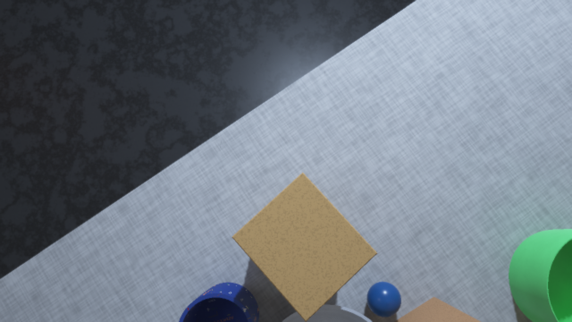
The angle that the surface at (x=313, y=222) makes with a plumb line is 90 degrees.
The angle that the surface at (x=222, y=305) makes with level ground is 0 degrees.
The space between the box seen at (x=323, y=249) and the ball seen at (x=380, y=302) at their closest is 6.7 cm.
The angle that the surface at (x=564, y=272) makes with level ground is 0 degrees.
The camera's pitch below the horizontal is 82 degrees.
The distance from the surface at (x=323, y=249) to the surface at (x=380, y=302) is 22.3 cm.
